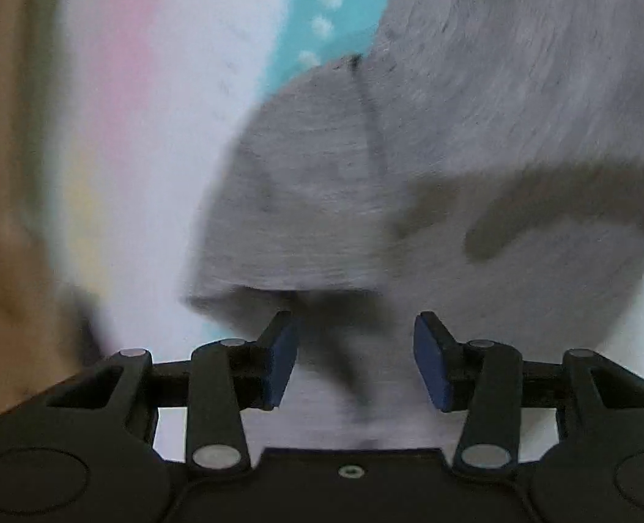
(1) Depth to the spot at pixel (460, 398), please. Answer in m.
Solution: approx. 0.096 m
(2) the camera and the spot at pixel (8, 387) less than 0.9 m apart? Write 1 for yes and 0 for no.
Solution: 0
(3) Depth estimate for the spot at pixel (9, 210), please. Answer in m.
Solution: approx. 1.229 m
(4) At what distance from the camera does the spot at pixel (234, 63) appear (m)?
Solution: approx. 0.280 m
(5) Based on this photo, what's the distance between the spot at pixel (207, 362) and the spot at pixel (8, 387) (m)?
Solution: approx. 1.714 m
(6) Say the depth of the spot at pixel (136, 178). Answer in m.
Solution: approx. 0.465 m
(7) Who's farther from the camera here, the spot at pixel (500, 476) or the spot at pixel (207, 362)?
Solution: the spot at pixel (207, 362)
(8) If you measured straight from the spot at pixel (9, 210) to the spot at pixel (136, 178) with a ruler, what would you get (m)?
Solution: approx. 1.114 m
